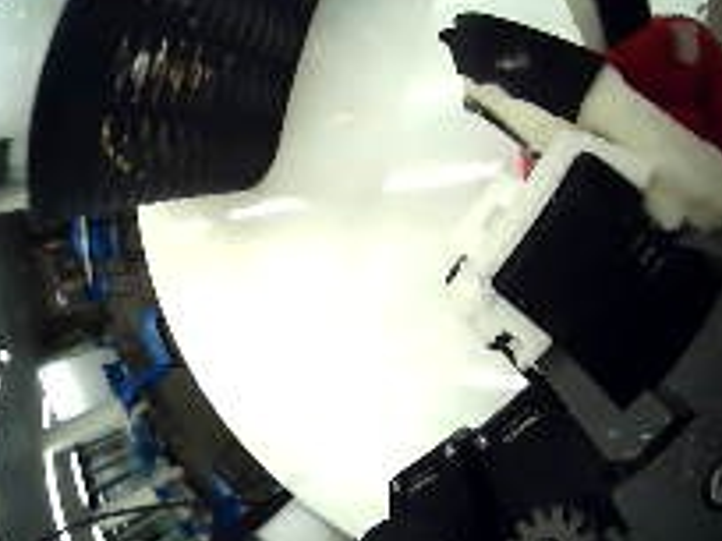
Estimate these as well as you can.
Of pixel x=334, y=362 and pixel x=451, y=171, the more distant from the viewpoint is pixel x=334, y=362.
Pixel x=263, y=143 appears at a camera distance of 14.9 centimeters.
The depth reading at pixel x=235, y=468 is 253.5 centimeters.
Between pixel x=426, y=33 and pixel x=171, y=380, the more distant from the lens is pixel x=171, y=380.
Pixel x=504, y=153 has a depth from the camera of 9.4 centimeters.
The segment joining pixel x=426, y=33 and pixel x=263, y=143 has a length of 11.0 centimeters.
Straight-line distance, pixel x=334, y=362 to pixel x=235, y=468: 362.3 centimeters.
